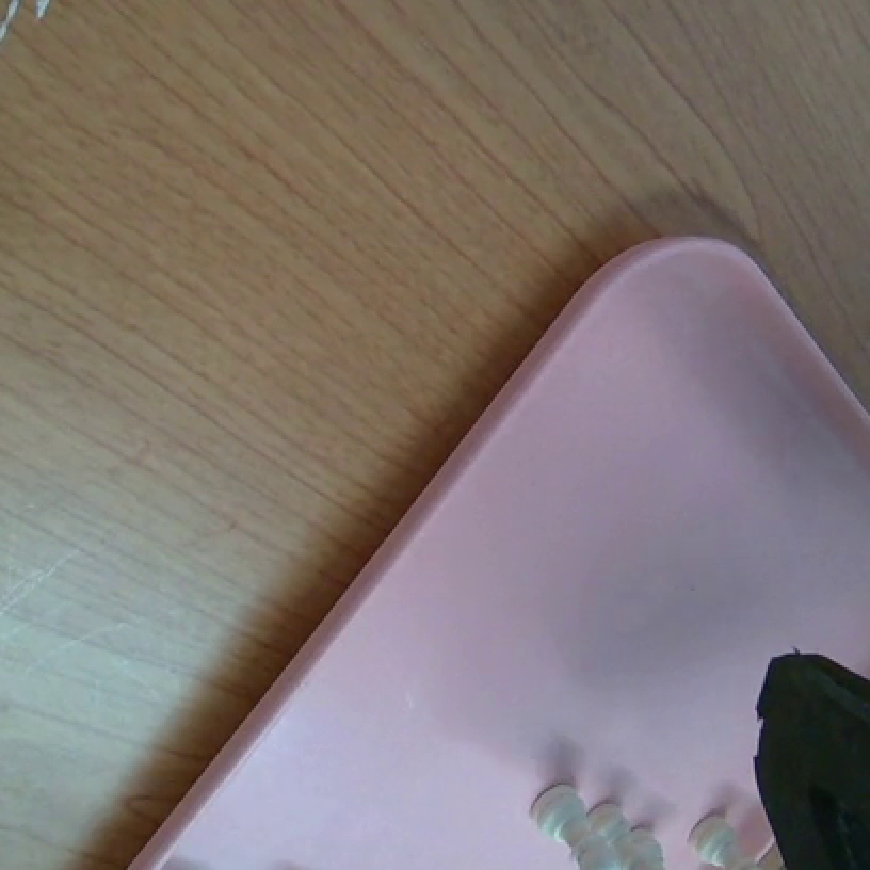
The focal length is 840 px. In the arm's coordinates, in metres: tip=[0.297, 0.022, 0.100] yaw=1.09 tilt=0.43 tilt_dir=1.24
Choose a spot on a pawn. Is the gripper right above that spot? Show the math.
Pawn: pixel (713, 839)
Spot straight below the gripper: (195, 431)
Error right in the image ≈ 0.169 m
Error up in the image ≈ -0.184 m
Image right, in the arm's axes = (cos(yaw), sin(yaw)) = (cos(1.09), sin(1.09)) = (0.462, 0.887)
Image up, in the arm's axes = (-sin(yaw), cos(yaw)) = (-0.887, 0.462)
Move = error right × image right + error up × image up = 0.169 × (0.462, 0.887) + (-0.184) × (-0.887, 0.462) = (0.241, 0.065) m
Goal = tip + move = (0.297, 0.022) + (0.241, 0.065) = (0.538, 0.087) m
Length of the move = √(0.241² + 0.065²) = 0.250 m
Lined up (within 0.02 m)? 0.250 ≥ 0.02, so no
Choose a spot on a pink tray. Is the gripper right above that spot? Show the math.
Pink tray: pixel (677, 506)
Spot straight below the gripper: (195, 431)
Error right in the image ≈ 0.131 m
Error up in the image ≈ -0.043 m
Image right, in the arm's axes = (cos(yaw), sin(yaw)) = (cos(1.09), sin(1.09)) = (0.462, 0.887)
Image up, in the arm's axes = (-sin(yaw), cos(yaw)) = (-0.887, 0.462)
Move = error right × image right + error up × image up = 0.131 × (0.462, 0.887) + (-0.043) × (-0.887, 0.462) = (0.099, 0.096) m
Goal = tip + move = (0.297, 0.022) + (0.099, 0.096) = (0.396, 0.118) m
Length of the move = √(0.099² + 0.096²) = 0.138 m
Lined up (within 0.02 m)? 0.138 ≥ 0.02, so no
